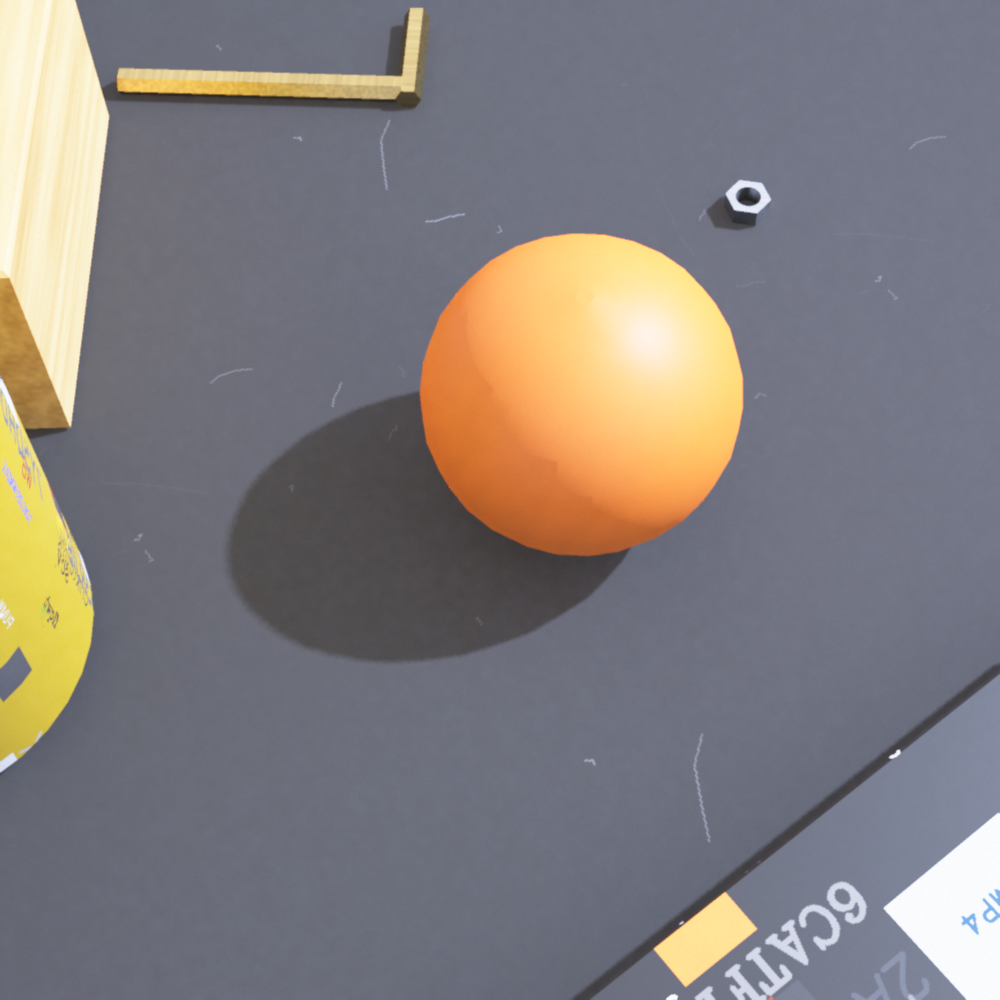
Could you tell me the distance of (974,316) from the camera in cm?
41.7

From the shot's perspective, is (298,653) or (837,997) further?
(298,653)

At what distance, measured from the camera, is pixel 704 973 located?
1.024 ft

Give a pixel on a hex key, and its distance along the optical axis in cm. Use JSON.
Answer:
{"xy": [296, 83], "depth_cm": 45.2}

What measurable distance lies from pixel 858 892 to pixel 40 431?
209 mm

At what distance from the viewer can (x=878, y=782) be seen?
1.083ft

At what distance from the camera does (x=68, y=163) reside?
0.409 m

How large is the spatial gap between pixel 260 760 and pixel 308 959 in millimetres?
43

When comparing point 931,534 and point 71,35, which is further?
point 71,35

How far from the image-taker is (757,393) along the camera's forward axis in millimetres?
407

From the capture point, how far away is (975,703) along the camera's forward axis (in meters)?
0.338

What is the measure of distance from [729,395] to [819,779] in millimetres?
80

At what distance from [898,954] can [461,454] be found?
12.4 centimetres

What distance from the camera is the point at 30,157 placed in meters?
0.375

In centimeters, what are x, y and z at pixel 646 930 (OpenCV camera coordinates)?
(2.8, 8.3, 34.2)

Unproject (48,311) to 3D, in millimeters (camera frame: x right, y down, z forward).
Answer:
(-99, -41, 387)

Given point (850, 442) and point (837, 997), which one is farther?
point (850, 442)

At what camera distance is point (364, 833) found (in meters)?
0.353
